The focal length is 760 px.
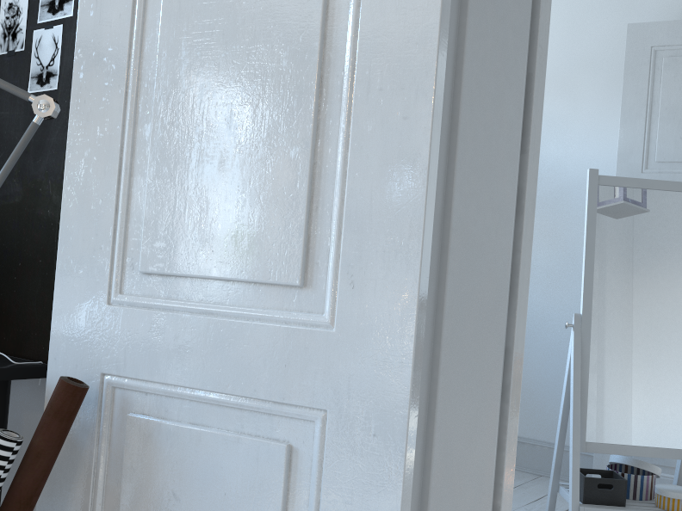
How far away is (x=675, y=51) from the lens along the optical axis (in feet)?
12.1

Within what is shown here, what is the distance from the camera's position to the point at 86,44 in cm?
132

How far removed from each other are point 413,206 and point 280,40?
335 mm

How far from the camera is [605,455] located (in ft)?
12.1

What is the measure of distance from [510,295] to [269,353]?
440mm

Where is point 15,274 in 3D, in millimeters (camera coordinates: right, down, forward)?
(-673, 41, 1605)

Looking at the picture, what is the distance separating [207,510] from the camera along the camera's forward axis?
1.14 m

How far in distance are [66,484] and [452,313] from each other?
27.8 inches

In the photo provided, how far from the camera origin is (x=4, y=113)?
1.68 m

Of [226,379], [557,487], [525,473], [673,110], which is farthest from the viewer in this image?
[525,473]

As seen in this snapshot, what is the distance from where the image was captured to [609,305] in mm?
3024

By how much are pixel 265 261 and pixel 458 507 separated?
470mm

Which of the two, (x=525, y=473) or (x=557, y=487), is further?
(x=525, y=473)

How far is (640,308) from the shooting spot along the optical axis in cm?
302

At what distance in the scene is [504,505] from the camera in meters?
1.27

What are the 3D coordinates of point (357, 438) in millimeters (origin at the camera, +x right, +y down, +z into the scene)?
(23, 250, 1035)

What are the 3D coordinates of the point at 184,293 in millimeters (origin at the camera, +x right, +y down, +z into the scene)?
(-243, 60, 1199)

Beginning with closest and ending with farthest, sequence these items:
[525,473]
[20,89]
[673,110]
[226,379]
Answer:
[226,379] < [20,89] < [673,110] < [525,473]

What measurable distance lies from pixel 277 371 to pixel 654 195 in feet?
8.01

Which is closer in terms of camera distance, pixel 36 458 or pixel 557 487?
pixel 36 458

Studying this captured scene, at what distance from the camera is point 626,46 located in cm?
377

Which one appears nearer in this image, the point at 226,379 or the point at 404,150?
the point at 404,150

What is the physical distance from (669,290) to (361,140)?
2371 millimetres
